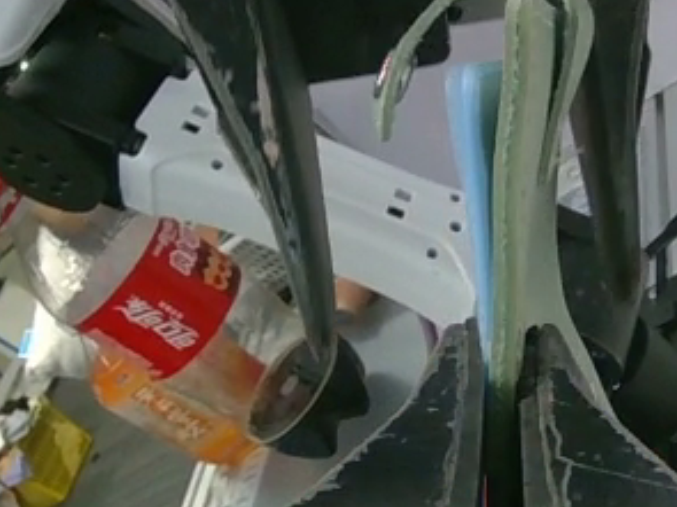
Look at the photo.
Operator: please estimate depth for the spot at pixel (148, 225)
[A] 29 inches [B] 52 inches
Robot: [A]
Operator: How much farther from the camera is the spot at pixel (166, 276) than the spot at pixel (522, 278)?
[A] 24 inches [B] 48 inches [C] 69 inches [D] 34 inches
Robot: [A]
Operator: quick q: the spot at pixel (28, 448) farther from cam than the spot at pixel (86, 198)?
[A] Yes [B] No
Robot: [A]
Operator: Estimate the camera's range to the spot at pixel (209, 175).
[A] 19 inches [B] 8 inches
Robot: [A]
Operator: Estimate depth: the spot at pixel (639, 40).
[A] 11 inches [B] 8 inches
Robot: [B]
